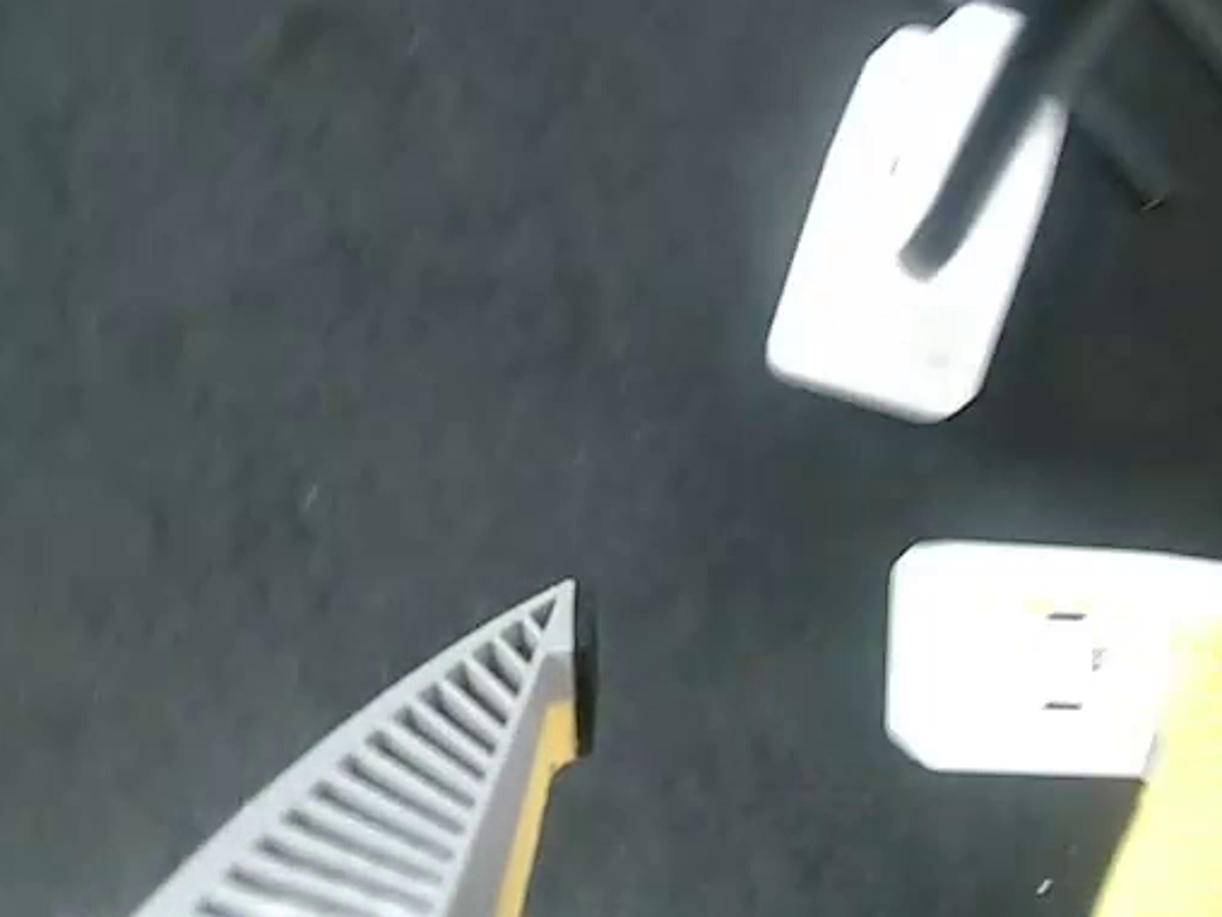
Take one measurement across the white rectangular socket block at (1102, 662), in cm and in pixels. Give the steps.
Actual size ~ 3.1 cm
Edge pixels: (1098, 776), (1107, 550)
Size in pixels = sqrt((1107 - 1098)**2 + (776 - 550)**2) = 226 px
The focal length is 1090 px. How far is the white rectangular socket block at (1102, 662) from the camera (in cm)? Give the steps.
Distance from the camera = focal length * actual size / size in pixels = 1090 * 3.1 / 226 = 15.0 cm
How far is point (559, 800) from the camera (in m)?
0.176
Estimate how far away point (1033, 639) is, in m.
0.150
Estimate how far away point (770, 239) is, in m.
0.175
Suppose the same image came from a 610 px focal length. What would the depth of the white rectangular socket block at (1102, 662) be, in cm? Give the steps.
Distance from the camera = focal length * actual size / size in pixels = 610 * 3.1 / 226 = 8.4 cm
